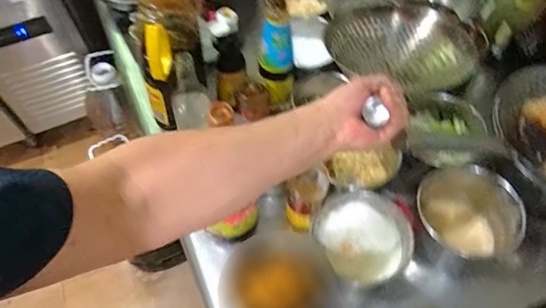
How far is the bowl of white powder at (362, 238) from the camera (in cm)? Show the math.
Opposite edges: (337, 192), (392, 277)
Physical span ~ 16.3 cm
Apparent span = sqrt((392 - 337)**2 + (277 - 192)**2) = 101 px
Focal length ~ 440 px
Depth = focal length * physical span / apparent span = 440 * 16.3 / 101 = 71.0 cm
